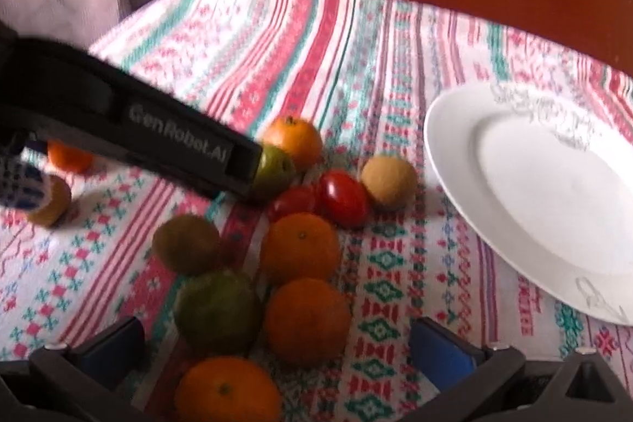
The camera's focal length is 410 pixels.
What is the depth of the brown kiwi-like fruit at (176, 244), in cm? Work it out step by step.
Physical span ≈ 3.1 cm
Edges: (152, 244), (221, 244)
Span in pixels = 221 − 152 = 69 px
Distance = focal length × physical span ÷ span in pixels = 410 × 3.1 ÷ 69 = 18.4 cm
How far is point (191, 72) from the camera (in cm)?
30.2
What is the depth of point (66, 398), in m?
0.066
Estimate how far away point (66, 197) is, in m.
0.196
